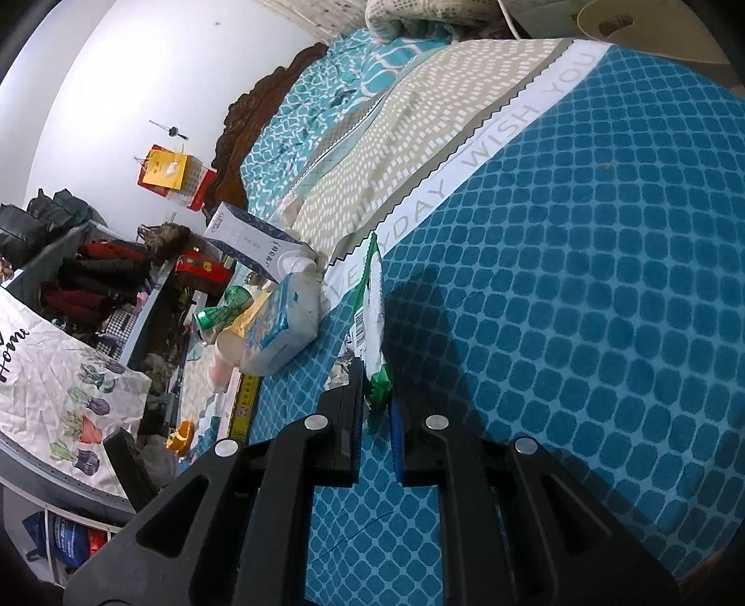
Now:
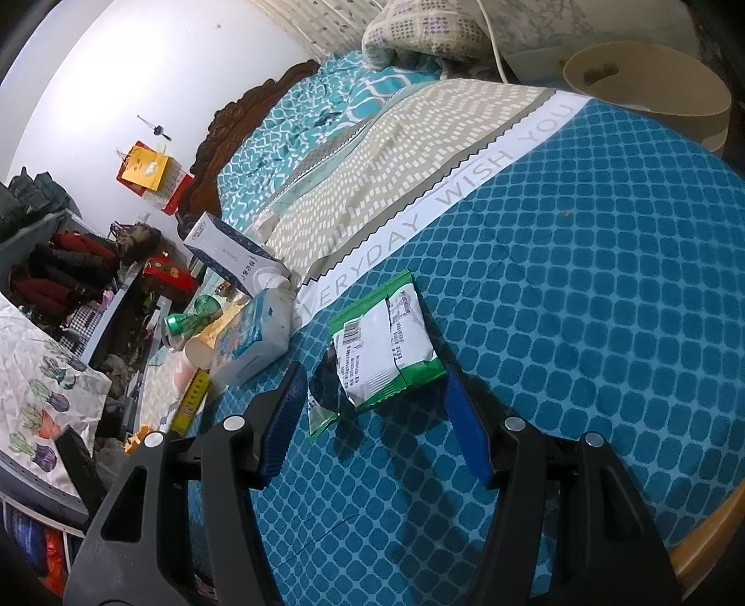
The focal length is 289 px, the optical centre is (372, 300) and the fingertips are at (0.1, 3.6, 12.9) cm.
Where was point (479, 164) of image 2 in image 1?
[503, 121]
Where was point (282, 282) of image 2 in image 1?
[308, 265]
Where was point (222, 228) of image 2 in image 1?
[242, 216]
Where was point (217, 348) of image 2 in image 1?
[246, 339]
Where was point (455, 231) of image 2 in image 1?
[485, 194]
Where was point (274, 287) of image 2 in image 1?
[300, 271]
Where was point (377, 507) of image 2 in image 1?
[412, 506]
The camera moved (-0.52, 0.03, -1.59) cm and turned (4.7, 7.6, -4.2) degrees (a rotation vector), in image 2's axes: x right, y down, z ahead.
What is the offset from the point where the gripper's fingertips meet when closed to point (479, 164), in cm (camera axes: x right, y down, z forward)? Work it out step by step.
In image 1: (503, 121)
Lens distortion: too large to triangulate
Depth by eye ~ 19.0 cm
Right of the camera ~ 8.1 cm
Down from the camera ~ -10.3 cm
Offset = (right, down, depth) - fingertips = (8.1, -10.3, 19.0) - (0.1, 3.6, 12.9) = (8.0, -13.9, 6.1) cm
Is that point where the fingertips would close? no
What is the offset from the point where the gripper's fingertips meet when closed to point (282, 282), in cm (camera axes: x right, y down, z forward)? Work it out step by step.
In image 1: (308, 265)
Lens distortion: too large to triangulate
Depth by eye ~ 27.1 cm
Right of the camera ~ -8.7 cm
Down from the camera ~ -1.7 cm
Offset = (right, down, depth) - fingertips = (-8.7, -1.7, 27.1) - (0.1, 3.6, 12.9) = (-8.8, -5.3, 14.2) cm
Is that point where the fingertips would close? no
